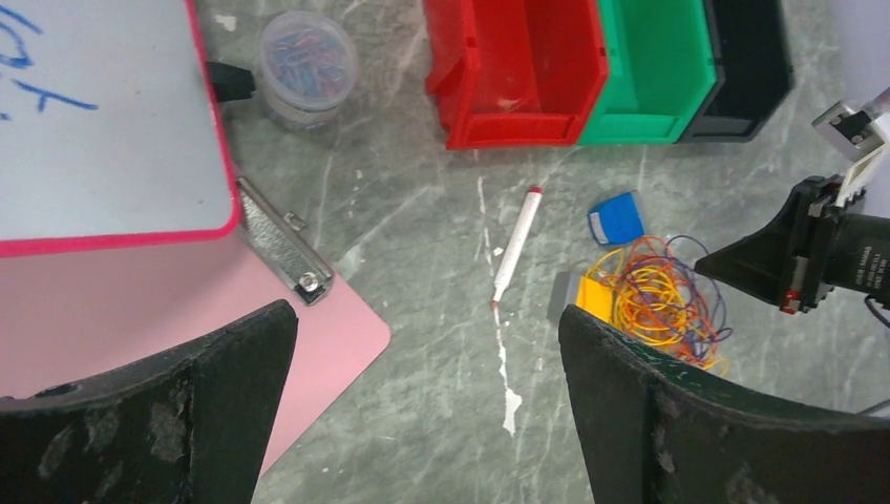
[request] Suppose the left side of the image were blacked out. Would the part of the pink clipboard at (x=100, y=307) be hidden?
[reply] yes
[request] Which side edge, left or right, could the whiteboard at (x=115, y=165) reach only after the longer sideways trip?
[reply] right
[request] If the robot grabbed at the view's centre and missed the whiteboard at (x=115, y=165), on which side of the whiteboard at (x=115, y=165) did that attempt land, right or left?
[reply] right
